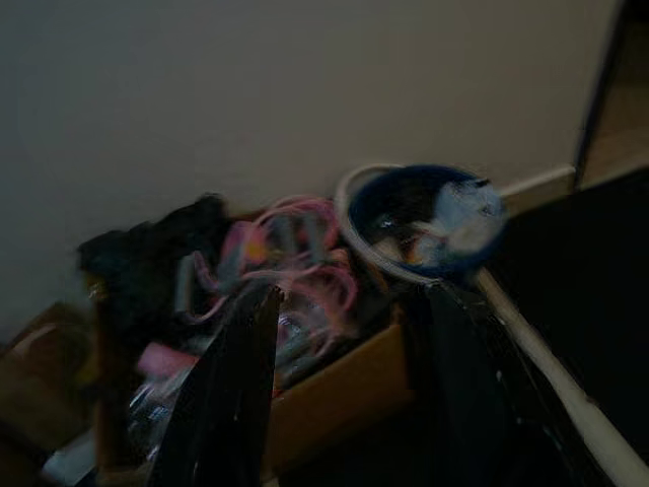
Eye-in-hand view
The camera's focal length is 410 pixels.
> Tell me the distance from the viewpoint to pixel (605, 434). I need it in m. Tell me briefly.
It's about 0.748 m away.
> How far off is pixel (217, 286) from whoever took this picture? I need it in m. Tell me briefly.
About 0.686 m.
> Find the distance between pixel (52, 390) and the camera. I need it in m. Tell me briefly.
Somewhere near 0.787 m.
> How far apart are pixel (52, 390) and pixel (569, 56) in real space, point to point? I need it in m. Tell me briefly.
About 1.226 m apart.
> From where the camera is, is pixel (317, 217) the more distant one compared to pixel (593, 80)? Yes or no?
no
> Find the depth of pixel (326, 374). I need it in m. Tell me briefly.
Roughly 0.615 m.
